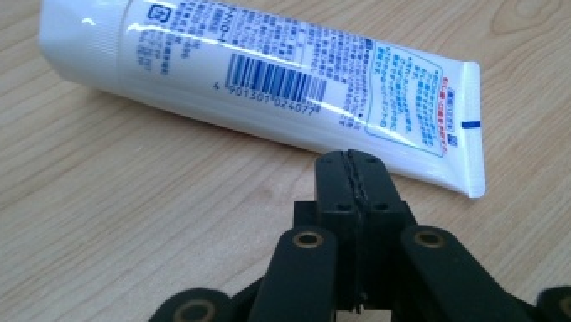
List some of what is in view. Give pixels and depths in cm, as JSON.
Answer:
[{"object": "tube", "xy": [271, 81], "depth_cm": 12.0}]

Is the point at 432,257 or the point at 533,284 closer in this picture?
the point at 432,257

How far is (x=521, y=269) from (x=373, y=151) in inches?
2.64

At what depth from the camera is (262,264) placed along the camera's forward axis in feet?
0.403

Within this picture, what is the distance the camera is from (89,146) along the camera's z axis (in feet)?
0.453

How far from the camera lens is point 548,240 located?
12.8cm

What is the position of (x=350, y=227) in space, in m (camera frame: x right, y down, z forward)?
(0.014, 0.014, 0.076)

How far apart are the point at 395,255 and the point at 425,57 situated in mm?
96

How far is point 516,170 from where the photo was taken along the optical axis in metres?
0.138

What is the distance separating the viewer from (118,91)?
12.5 centimetres

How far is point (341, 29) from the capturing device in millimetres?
164

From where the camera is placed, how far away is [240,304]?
6.1 cm

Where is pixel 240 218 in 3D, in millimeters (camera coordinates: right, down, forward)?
(-15, 20, 128)

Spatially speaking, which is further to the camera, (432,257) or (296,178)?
(296,178)

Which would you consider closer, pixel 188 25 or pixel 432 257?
pixel 432 257

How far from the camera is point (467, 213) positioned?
0.131 meters

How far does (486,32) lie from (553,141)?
0.059m

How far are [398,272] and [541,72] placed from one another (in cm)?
14.1
